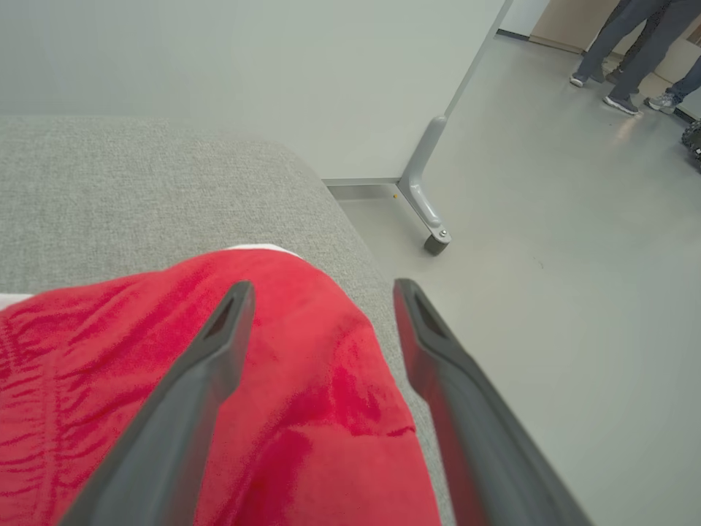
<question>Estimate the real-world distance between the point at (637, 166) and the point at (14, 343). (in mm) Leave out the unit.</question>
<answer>2449</answer>
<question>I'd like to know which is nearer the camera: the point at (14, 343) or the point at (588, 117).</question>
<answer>point at (14, 343)</answer>
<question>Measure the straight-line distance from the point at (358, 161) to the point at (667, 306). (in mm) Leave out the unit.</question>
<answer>1020</answer>
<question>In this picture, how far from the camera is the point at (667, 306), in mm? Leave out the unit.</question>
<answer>1124</answer>
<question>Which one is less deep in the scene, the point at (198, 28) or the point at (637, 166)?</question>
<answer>point at (198, 28)</answer>
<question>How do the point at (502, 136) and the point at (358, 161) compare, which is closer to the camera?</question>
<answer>point at (358, 161)</answer>
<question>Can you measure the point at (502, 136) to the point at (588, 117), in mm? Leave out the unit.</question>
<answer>1046</answer>
